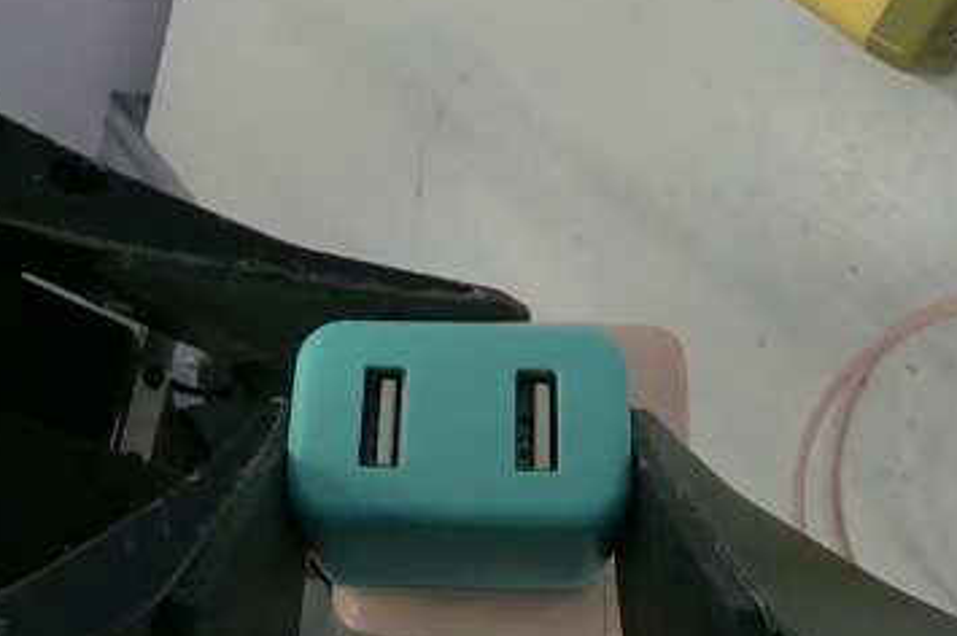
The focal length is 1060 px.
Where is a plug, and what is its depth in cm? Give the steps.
Location: (456, 451)
Opposite edges: (290, 453), (629, 459)
Size in the image = sqrt((629 - 290)^2 + (459 - 453)^2) = 339 px
Physical size ≈ 4.0 cm
Distance from the camera = focal length * physical size / size in the image = 1060 * 4.0 / 339 = 12.5 cm
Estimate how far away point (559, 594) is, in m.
0.162
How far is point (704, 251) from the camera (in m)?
0.356
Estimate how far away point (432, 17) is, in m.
0.453
